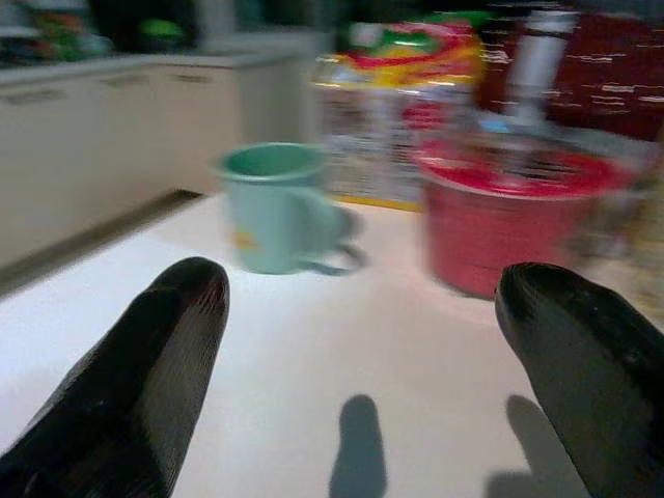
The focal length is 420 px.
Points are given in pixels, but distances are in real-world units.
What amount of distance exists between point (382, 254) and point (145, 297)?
10.43 inches

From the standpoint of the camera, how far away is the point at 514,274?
92 mm

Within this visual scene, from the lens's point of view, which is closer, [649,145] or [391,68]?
[649,145]

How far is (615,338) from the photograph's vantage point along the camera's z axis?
6.5cm

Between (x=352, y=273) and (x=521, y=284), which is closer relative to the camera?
(x=521, y=284)

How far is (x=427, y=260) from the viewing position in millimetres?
305

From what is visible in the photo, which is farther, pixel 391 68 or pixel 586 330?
pixel 391 68

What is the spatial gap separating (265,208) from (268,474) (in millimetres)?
165

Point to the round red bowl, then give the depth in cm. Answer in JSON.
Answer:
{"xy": [508, 222], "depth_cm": 24.2}

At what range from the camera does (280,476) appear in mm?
176

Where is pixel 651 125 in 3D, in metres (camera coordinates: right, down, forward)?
(0.202, -0.074, 0.263)

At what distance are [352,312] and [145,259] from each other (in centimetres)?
18.5

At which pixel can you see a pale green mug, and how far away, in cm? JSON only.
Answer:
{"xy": [275, 208], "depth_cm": 28.6}

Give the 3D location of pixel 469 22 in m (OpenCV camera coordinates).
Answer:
(0.135, -0.216, 0.408)

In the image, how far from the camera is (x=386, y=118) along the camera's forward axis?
0.37 metres

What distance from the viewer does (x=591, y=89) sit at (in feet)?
0.92

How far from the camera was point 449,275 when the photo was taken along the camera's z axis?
28.5 centimetres

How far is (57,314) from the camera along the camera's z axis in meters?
0.28

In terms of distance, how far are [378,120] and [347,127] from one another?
3.3 cm
